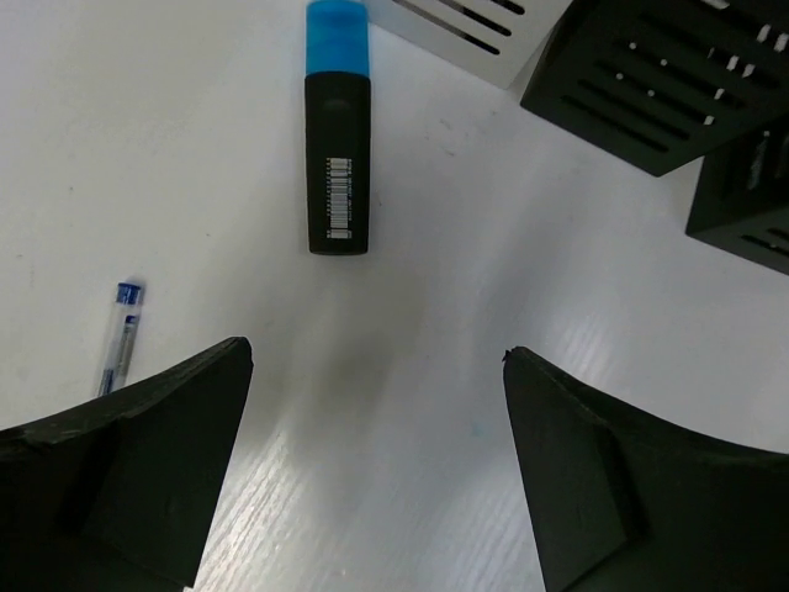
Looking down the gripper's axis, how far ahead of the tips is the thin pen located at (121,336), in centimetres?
Approximately 2.8 cm.
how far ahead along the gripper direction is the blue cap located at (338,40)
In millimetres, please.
Approximately 124 mm.
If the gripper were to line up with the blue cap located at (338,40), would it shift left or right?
Left.
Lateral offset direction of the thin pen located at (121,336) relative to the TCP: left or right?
Left.
